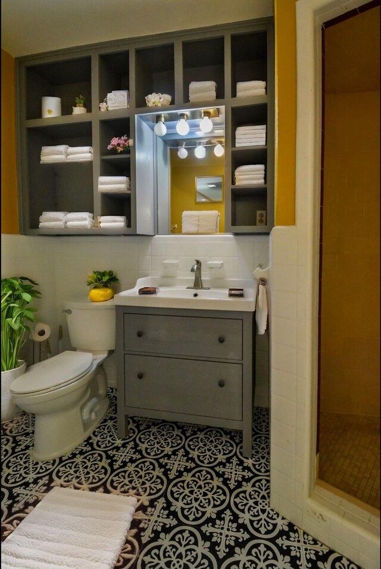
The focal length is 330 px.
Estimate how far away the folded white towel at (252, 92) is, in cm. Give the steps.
Edge pixels: (236, 94), (265, 92)
Physical size ≈ 17.5 cm
Size in pixels = √((265 − 236)² + (94 − 92)²) = 29 px
Depth = focal length × physical size ÷ size in pixels = 330 × 17.5 ÷ 29 = 199.1 cm
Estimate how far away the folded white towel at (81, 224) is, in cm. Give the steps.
Edge pixels: (65, 225), (94, 223)
Physical size ≈ 19.7 cm
Size in pixels = √((94 − 65)² + (225 − 223)²) = 29 px
Depth = focal length × physical size ÷ size in pixels = 330 × 19.7 ÷ 29 = 224.2 cm
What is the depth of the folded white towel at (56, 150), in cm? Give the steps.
Edge pixels: (41, 150), (67, 150)
Physical size ≈ 18.4 cm
Size in pixels = 67 − 41 = 26 px
Depth = focal length × physical size ÷ size in pixels = 330 × 18.4 ÷ 26 = 233.5 cm
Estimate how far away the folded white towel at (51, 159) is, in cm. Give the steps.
Edge pixels: (40, 160), (66, 158)
Physical size ≈ 18.8 cm
Size in pixels = √((66 − 40)² + (160 − 158)²) = 26 px
Depth = focal length × physical size ÷ size in pixels = 330 × 18.8 ÷ 26 = 238.6 cm
